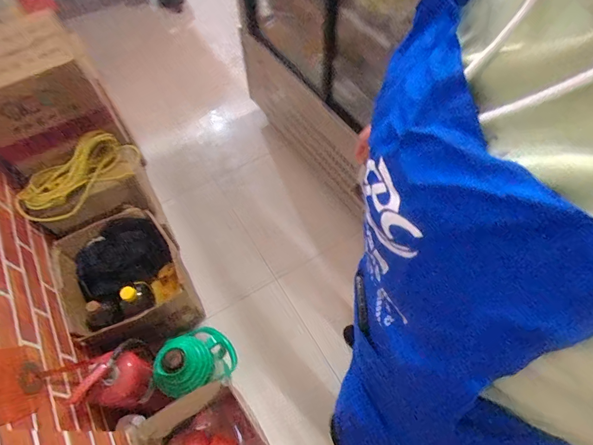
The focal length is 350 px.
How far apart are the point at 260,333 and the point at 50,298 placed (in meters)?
0.794

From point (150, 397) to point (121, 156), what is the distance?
2.545ft

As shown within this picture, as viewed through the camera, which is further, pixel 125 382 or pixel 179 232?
pixel 179 232

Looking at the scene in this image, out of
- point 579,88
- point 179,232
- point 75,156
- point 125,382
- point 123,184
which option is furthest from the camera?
point 179,232

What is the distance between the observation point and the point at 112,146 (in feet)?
3.695

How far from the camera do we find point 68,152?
1045 millimetres

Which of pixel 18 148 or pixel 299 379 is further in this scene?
pixel 299 379

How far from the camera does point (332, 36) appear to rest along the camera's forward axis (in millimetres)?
1028

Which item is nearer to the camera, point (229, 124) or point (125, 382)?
point (125, 382)

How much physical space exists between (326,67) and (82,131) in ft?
2.547

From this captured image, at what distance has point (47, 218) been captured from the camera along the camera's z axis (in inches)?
41.68

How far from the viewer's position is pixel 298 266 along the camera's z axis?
172.3 cm

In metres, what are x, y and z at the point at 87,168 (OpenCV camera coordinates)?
(-0.659, -0.170, 1.112)

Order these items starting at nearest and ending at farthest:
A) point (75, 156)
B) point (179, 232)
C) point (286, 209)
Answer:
point (75, 156), point (179, 232), point (286, 209)

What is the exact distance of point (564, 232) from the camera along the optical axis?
0.158 meters

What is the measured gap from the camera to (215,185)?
1905mm

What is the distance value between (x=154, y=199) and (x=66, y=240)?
0.412 metres

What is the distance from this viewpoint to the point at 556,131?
0.163 m

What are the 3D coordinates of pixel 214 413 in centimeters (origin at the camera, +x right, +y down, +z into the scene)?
(-20.2, 47.3, 87.4)

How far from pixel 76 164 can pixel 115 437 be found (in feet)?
2.590

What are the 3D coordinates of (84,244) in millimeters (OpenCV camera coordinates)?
(-665, 67, 1106)

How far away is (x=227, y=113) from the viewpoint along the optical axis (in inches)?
68.78

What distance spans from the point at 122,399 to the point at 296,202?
1.170 meters
